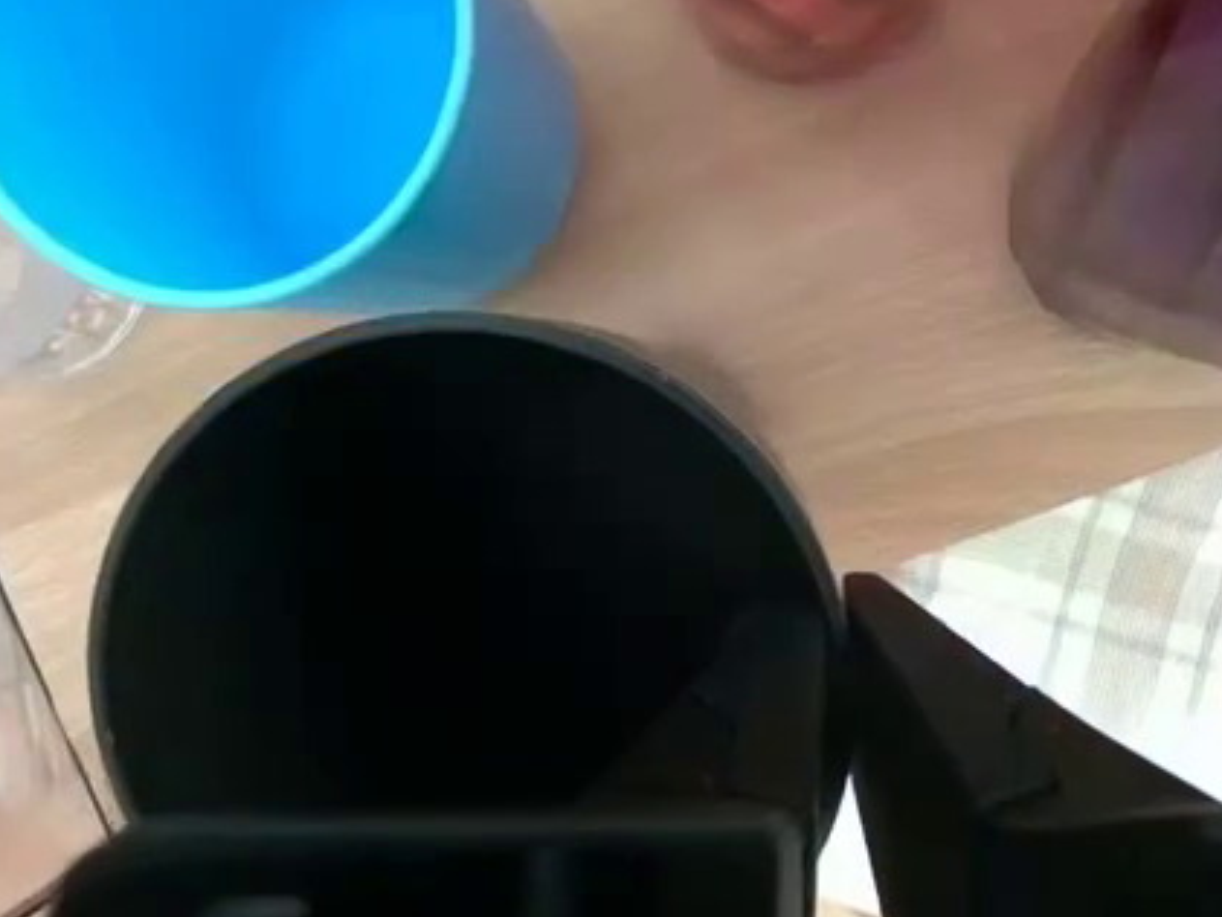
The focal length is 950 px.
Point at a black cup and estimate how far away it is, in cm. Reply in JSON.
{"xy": [460, 541], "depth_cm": 14.7}
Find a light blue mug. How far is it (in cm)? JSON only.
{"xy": [253, 97], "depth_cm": 21.6}
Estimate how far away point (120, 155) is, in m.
0.170
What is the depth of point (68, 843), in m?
0.302
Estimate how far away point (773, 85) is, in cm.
22.7
